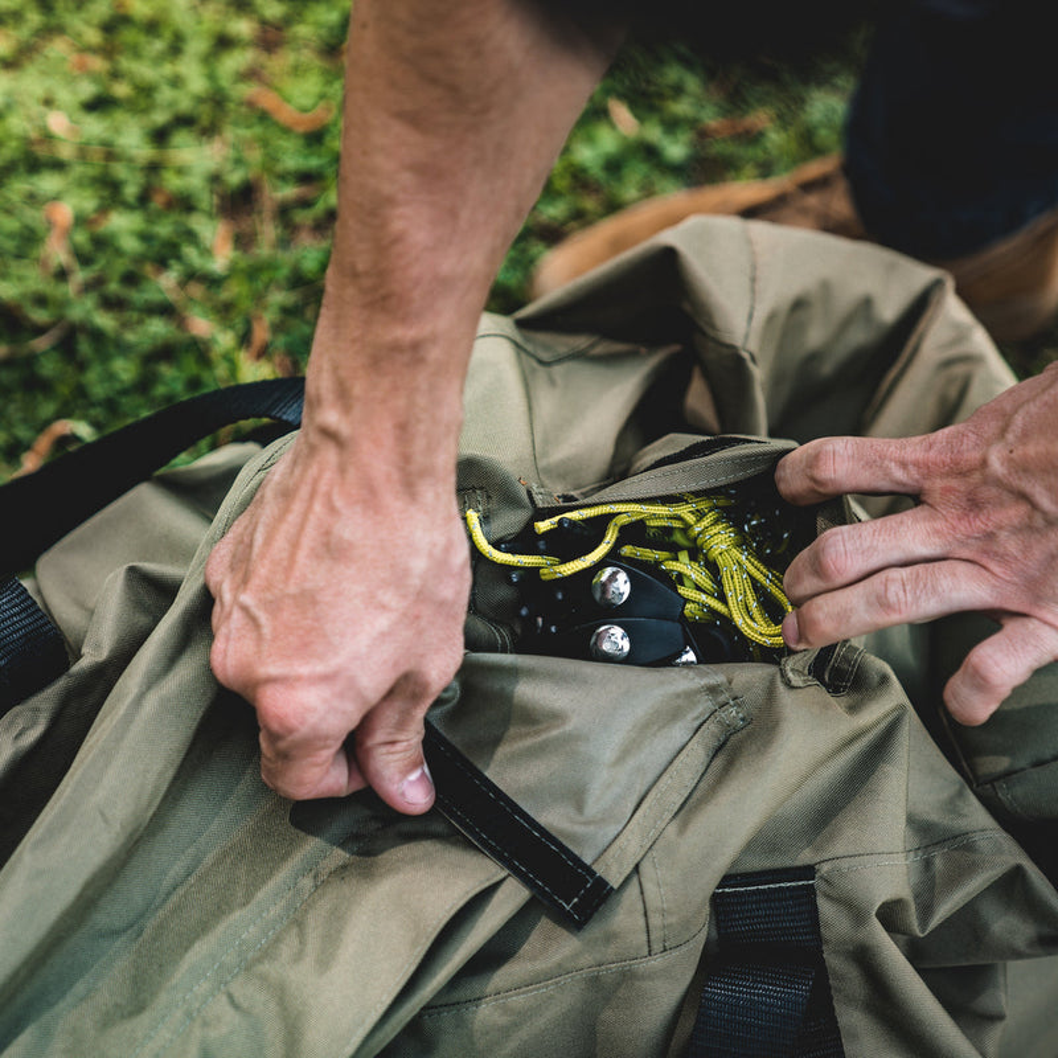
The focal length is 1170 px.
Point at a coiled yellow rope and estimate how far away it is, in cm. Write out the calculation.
Location: (680, 554)
Endpoints: (468, 512), (780, 586)
Size in pixels = √((780 - 468)² + (586 - 512)²) = 321 px
Physical size ≈ 12.4 cm
Depth = focal length · physical size / size in pixels = 1170 · 12.4 / 321 = 45.2 cm
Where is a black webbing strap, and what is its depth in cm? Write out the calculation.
Location: (511, 835)
Endpoints: (423, 747), (593, 911)
Size in pixels = √((593 - 423)² + (911 - 747)²) = 236 px
Physical size ≈ 8.2 cm
Depth = focal length · physical size / size in pixels = 1170 · 8.2 / 236 = 40.7 cm
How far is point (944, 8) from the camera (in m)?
0.590
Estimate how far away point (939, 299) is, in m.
0.544
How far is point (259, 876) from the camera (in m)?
0.407
